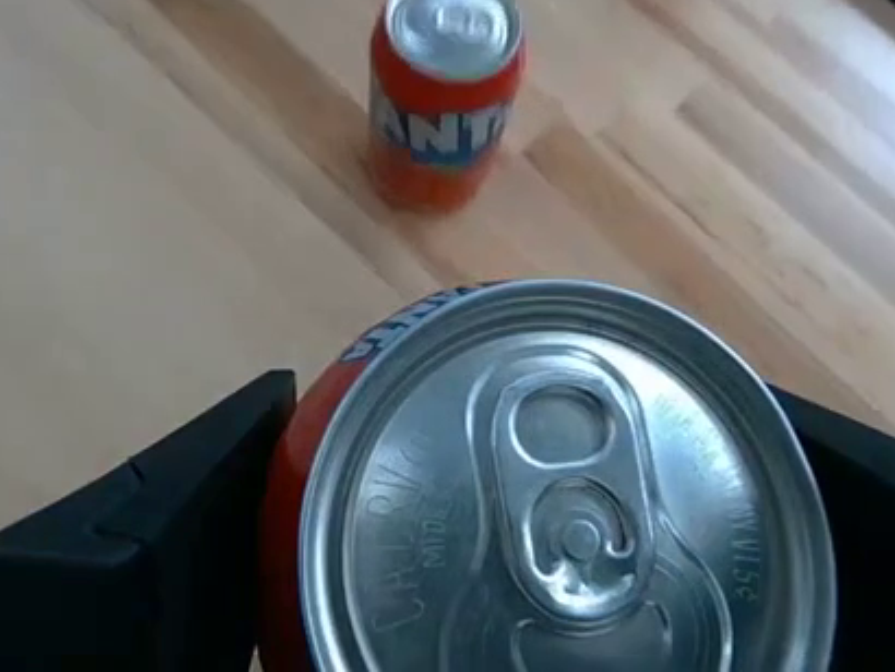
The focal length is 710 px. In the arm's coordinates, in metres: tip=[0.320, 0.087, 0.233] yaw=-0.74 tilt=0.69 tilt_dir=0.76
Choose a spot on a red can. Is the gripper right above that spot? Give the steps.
Red can: pixel (555, 476)
Where the gripper would land: (526, 400)
Offset right in the image ≈ -0.003 m
Offset up in the image ≈ -0.014 m
Image right, in the arm's axes = (cos(yaw), sin(yaw)) = (cos(-0.74), sin(-0.74)) = (0.738, -0.674)
Image up, in the arm's axes = (-sin(yaw), cos(yaw)) = (0.674, 0.738)
Move = offset right · image right + offset up · image up = -0.003 · (0.738, -0.674) + (-0.014) · (0.674, 0.738) = (-0.012, -0.008) m
New position = tip + move = (0.320, 0.087) + (-0.012, -0.008) = (0.308, 0.079) m
Length of the move = √((-0.012)² + (-0.008)²) = 0.014 m
Lined up (within 0.02 m)? 0.014 < 0.02, so yes
